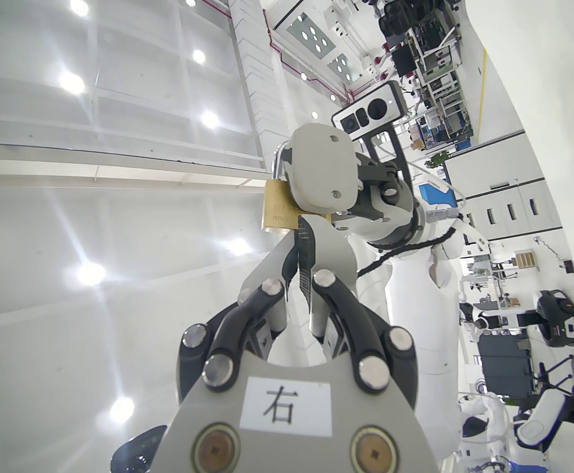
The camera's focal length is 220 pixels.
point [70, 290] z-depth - 9.7 feet.
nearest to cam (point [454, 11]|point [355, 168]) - Point [355, 168].
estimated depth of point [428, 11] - 9.4 feet.
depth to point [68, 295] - 9.6 feet.
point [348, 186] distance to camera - 0.5 feet.
